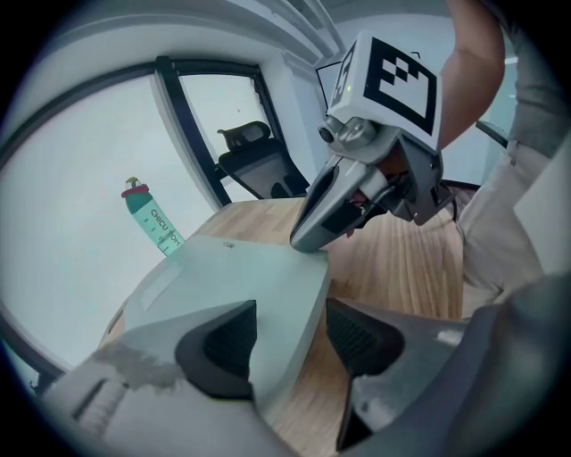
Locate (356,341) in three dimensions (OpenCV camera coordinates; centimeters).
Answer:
(3.5, 5.8, 5.4)

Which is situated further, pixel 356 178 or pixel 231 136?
pixel 231 136

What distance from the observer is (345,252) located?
198 millimetres

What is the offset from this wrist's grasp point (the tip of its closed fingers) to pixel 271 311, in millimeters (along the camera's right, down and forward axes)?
(-22, 15, -6)

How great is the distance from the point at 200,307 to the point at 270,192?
0.668 metres

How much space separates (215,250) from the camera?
20.4cm

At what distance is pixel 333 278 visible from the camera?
171 mm

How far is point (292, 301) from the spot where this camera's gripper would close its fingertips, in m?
0.009

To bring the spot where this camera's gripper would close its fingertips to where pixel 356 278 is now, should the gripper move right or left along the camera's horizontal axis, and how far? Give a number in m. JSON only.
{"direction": "right", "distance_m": 0.080}

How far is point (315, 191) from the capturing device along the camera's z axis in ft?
0.452

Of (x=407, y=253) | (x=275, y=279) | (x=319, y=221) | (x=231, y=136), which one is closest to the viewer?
(x=319, y=221)

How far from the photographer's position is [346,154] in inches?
3.85

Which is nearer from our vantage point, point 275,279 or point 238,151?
point 275,279

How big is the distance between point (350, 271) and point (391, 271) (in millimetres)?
55

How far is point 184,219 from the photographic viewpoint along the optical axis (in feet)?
2.259

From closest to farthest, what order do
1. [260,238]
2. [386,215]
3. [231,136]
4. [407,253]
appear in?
1. [407,253]
2. [386,215]
3. [260,238]
4. [231,136]

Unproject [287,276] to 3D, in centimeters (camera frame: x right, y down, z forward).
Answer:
(-0.1, 4.4, 12.7)

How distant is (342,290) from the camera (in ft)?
0.504

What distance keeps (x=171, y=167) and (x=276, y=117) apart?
1055mm

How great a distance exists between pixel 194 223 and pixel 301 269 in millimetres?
863

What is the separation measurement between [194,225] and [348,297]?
35.45 inches

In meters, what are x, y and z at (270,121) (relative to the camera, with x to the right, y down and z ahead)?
(-0.175, -1.076, 1.100)

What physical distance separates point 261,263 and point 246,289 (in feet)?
0.113

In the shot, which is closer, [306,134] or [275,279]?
[275,279]

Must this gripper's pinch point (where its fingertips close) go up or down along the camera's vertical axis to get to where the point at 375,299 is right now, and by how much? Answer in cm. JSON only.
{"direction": "down", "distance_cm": 2.5}

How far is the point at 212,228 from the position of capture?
44.5 cm

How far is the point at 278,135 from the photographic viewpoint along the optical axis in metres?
1.185
